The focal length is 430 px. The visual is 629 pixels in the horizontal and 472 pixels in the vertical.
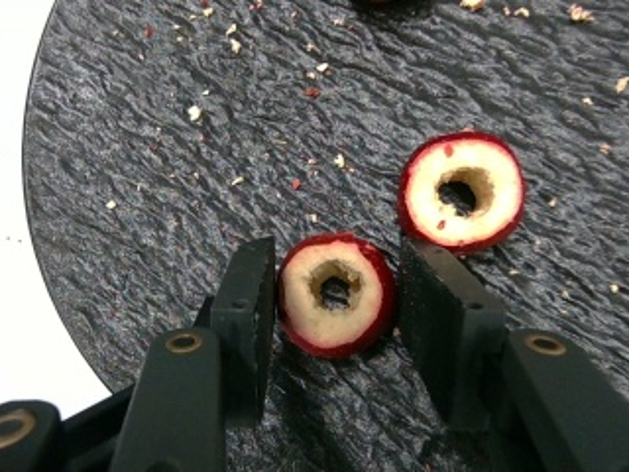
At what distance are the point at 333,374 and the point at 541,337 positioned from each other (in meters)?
0.059

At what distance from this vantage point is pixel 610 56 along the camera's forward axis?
11.0 cm

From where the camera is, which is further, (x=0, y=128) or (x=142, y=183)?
(x=0, y=128)

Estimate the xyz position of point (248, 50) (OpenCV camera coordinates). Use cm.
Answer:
(-2.1, -5.9, 13.4)

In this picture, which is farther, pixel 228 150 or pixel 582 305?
pixel 228 150

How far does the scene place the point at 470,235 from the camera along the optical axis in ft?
0.318

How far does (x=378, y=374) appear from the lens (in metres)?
0.112

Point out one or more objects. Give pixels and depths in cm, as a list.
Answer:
- black round plate [140,148]: 13.5 cm

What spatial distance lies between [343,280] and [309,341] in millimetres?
16

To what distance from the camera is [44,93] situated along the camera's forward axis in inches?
5.24

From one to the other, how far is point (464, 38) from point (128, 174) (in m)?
0.108

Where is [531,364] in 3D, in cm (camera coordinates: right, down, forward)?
(3.1, 1.8, 6.2)

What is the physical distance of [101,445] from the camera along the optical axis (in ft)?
0.202

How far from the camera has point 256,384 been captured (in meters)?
0.071

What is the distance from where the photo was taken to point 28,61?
164 mm

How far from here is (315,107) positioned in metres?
0.128

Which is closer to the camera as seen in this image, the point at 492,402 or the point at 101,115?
the point at 492,402

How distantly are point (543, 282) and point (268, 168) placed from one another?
8.0cm
